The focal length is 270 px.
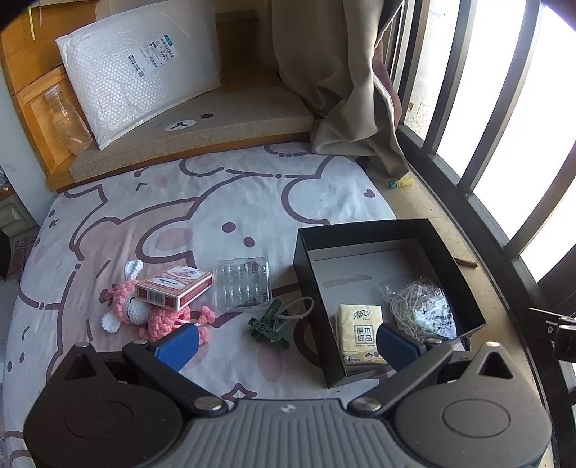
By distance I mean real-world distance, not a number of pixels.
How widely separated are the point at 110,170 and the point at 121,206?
0.384 ft

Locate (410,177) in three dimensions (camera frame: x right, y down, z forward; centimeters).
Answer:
(29.0, -20.1, 56.3)

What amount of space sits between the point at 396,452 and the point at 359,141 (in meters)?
0.57

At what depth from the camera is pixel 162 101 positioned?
1.687 ft

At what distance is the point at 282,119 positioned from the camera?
0.49 m

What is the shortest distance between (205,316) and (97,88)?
542mm

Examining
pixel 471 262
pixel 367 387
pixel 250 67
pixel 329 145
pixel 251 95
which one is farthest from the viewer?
pixel 250 67

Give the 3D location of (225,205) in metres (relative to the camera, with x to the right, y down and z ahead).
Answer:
(-0.101, -0.094, 0.426)

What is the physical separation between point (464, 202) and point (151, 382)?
504mm

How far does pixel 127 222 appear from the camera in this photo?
40.2cm

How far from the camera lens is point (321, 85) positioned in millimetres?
533

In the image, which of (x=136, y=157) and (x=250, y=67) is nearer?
(x=136, y=157)

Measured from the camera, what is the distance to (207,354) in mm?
286

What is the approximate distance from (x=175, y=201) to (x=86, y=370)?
1.338 ft

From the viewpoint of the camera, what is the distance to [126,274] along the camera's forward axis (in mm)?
302

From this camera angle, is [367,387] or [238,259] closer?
[367,387]

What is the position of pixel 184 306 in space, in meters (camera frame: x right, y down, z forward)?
(-0.109, 0.047, 0.270)

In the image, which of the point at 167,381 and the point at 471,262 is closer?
the point at 167,381

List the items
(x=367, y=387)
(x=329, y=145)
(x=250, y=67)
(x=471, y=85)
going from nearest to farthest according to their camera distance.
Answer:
(x=367, y=387), (x=471, y=85), (x=329, y=145), (x=250, y=67)

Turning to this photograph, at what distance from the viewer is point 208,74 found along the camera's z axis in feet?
1.89

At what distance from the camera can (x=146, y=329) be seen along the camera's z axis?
11.31 inches

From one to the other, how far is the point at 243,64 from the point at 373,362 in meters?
1.01

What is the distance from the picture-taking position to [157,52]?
434mm
